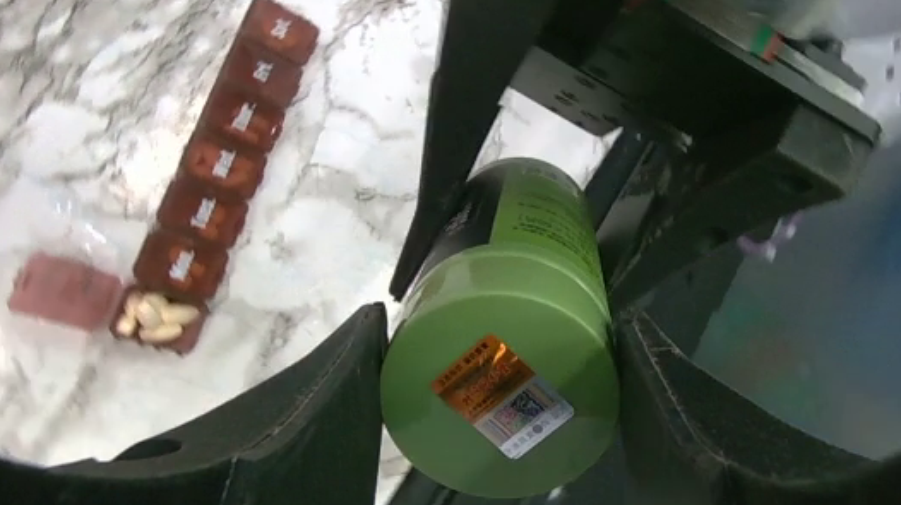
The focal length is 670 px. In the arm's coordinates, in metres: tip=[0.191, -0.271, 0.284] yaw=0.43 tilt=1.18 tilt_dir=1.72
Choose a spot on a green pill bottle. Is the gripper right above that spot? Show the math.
Green pill bottle: pixel (499, 384)
Where the gripper would land: (506, 322)
Error right in the picture: about -0.006 m
Error up in the picture: about -0.014 m
Picture right, in the arm's axes = (cos(yaw), sin(yaw)) = (cos(0.43), sin(0.43)) = (0.909, 0.417)
Picture up, in the arm's axes = (-sin(yaw), cos(yaw)) = (-0.417, 0.909)
Move = error right * picture right + error up * picture up = -0.006 * (0.909, 0.417) + (-0.014) * (-0.417, 0.909) = (0.000, -0.015) m
Target = tip + move = (0.191, -0.271) + (0.000, -0.015) = (0.191, -0.286) m
Distance to move = sqrt(0.000^2 + (-0.015)^2) = 0.015 m
Lined up (within 0.02 m)? 0.015 < 0.02, so yes
